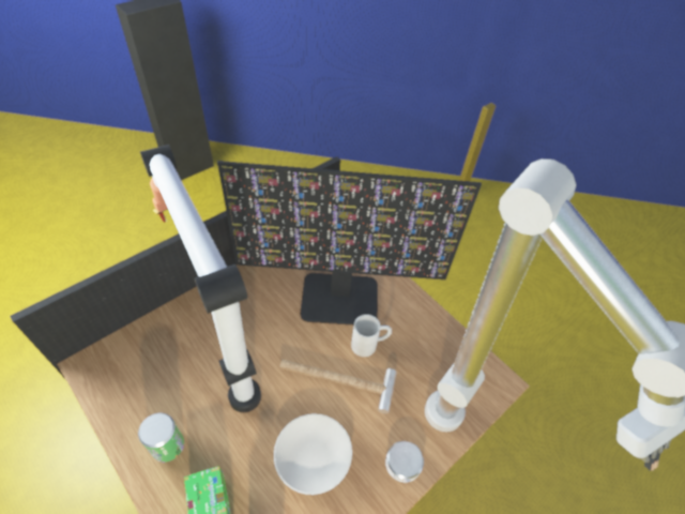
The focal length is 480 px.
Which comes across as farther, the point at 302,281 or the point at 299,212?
the point at 302,281

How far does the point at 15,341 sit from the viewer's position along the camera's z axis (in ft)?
7.511

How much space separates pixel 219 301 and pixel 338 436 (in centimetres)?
55.6

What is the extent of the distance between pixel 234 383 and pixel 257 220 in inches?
14.96

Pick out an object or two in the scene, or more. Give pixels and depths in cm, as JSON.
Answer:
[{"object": "can", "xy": [405, 460], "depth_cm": 109.1}, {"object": "hammer", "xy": [348, 381], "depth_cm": 121.7}, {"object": "monitor", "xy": [344, 229], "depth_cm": 116.0}]

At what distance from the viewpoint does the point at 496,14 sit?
239.1 centimetres

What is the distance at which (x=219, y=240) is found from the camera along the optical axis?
1342 mm

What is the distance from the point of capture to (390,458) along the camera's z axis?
1.092m

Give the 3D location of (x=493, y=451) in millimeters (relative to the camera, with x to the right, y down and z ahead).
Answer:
(662, 849, 2070)

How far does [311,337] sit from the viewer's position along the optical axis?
131.8cm

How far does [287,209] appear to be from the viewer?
111.6 cm

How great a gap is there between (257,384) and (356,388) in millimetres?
249

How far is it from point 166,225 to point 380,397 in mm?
1992

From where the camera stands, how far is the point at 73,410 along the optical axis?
209.9 centimetres

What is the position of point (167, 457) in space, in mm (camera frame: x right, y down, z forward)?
(-387, 445, 1079)

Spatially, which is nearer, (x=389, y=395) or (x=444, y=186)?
(x=444, y=186)

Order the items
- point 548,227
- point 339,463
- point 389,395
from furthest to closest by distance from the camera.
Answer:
point 389,395
point 339,463
point 548,227

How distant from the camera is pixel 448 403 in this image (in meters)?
1.094
